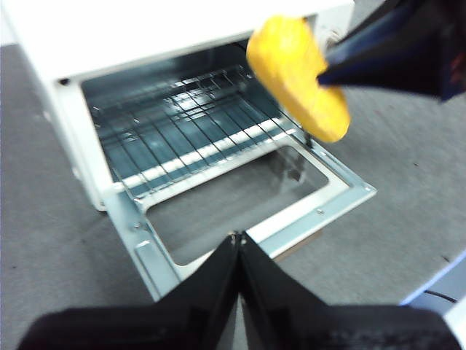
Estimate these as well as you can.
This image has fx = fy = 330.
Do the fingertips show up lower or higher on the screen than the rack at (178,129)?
lower
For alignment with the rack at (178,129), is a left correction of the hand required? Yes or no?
yes
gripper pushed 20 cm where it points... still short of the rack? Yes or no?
yes
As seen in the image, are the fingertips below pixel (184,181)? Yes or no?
yes
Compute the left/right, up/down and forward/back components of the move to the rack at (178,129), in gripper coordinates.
left: 8.9 cm, then down: 3.6 cm, then forward: 37.6 cm
